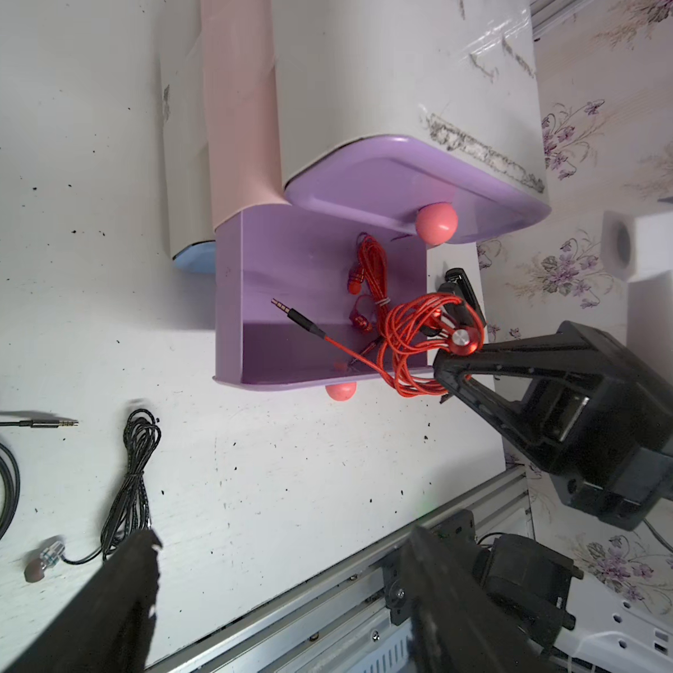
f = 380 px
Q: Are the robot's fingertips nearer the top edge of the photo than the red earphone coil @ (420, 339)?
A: No
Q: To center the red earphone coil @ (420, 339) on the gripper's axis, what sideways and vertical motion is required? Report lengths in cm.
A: Right by 8.9 cm, down by 2.5 cm
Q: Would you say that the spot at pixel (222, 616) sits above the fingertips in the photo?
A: No
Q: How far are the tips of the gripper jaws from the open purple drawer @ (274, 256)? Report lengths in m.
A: 0.212 m
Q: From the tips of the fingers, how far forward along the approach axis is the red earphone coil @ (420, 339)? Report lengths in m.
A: 0.151 m
